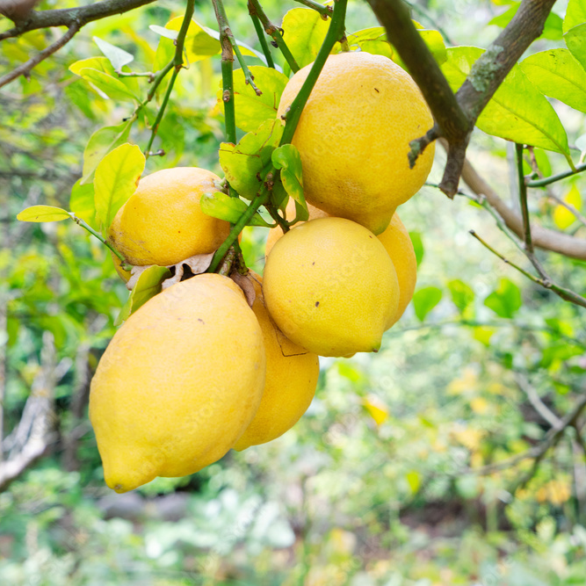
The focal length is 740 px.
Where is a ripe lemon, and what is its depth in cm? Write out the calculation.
Position in the image: (177, 382)
Edge pixels: (113, 489), (236, 285)
Size in the image = √((236 − 113)² + (489 − 285)²) = 238 px
Actual size ≈ 9.2 cm
Depth = focal length × actual size / size in the image = 740 × 9.2 / 238 = 28.6 cm
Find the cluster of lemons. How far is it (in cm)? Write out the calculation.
Position in the image: (300, 292)
Edge pixels: (111, 485), (416, 88)
Size in the image = √((416 − 111)² + (485 − 88)²) = 501 px
Actual size ≈ 20.9 cm
Depth = focal length × actual size / size in the image = 740 × 20.9 / 501 = 30.9 cm
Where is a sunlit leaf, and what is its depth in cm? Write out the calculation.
Position in the image: (116, 182)
Edge pixels: (97, 229), (132, 144)
Size in the image = √((132 − 97)² + (229 − 144)²) = 92 px
Actual size ≈ 4.1 cm
Depth = focal length × actual size / size in the image = 740 × 4.1 / 92 = 33.0 cm
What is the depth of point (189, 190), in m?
0.34
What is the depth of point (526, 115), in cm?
35.5
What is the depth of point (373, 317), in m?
0.31
